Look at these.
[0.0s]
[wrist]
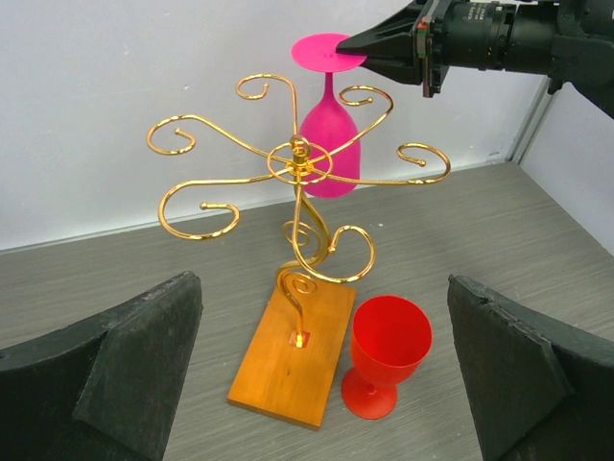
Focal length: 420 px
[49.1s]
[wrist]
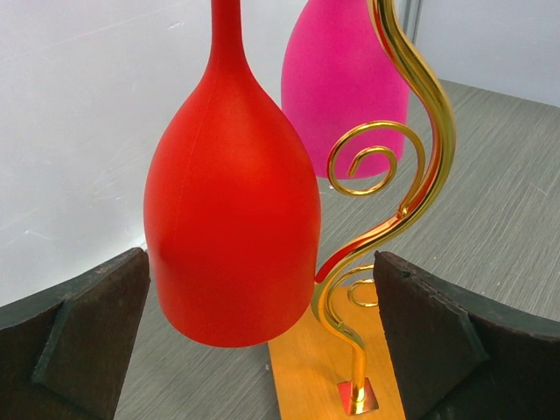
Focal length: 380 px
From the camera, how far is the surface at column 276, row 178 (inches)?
Close to 4.7 inches.

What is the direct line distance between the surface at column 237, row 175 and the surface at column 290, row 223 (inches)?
It's about 1.0 inches.

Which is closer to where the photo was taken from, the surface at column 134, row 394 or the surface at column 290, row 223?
The surface at column 290, row 223 is nearer the lens.

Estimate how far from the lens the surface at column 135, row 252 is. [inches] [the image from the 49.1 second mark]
It's roughly 5.4 inches from the lens.

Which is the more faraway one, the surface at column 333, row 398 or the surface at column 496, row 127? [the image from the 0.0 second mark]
The surface at column 496, row 127 lies farther out.

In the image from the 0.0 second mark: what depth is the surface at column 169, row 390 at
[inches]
Its depth is about 4.8 inches.

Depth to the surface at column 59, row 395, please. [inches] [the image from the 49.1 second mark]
Roughly 3.3 inches from the viewpoint.

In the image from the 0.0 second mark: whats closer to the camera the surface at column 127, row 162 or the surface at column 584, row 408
The surface at column 584, row 408 sits closer.

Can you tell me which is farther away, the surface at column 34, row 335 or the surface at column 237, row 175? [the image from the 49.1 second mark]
the surface at column 237, row 175

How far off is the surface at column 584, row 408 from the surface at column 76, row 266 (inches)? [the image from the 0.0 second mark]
About 28.8 inches apart.

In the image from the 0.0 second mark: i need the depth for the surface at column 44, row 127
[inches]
About 23.4 inches.

